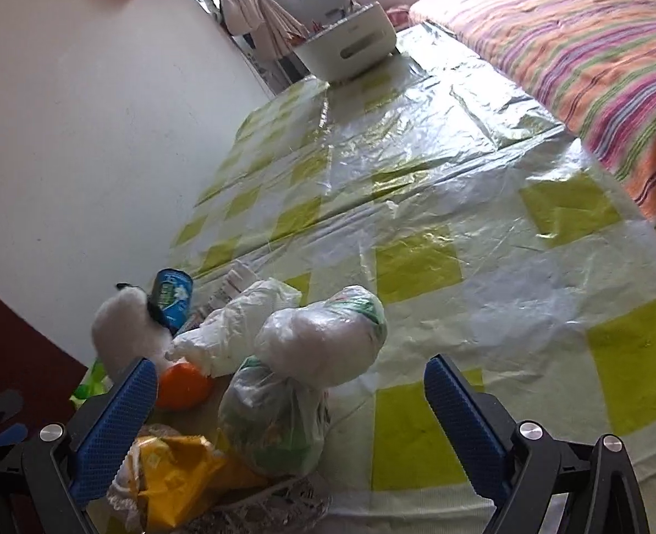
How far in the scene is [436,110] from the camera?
1.136ft

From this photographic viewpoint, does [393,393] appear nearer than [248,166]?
Yes

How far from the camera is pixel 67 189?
1.761 ft

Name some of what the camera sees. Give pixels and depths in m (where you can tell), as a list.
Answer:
- striped bed (616, 50)
- yellow wrapper (182, 474): 0.138 m
- green-checked table (481, 217): 0.210 m
- blue can (172, 295): 0.302 m

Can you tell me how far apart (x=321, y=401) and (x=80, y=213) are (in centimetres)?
67.1

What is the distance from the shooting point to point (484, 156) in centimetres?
24.8

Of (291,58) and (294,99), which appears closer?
(294,99)

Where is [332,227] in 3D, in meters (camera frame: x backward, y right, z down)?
(-0.298, 0.004, -0.035)

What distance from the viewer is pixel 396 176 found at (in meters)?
0.297

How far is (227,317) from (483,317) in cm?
16.5

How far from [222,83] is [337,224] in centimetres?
118.3

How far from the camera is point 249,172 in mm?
546

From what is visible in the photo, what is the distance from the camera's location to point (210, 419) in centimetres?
21.4

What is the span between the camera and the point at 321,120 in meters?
0.531

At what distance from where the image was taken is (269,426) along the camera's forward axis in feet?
0.462

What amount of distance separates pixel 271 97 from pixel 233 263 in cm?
143.1

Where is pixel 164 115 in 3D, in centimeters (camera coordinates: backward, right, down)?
(-84.0, -47.1, -45.1)

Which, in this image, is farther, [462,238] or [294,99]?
[294,99]
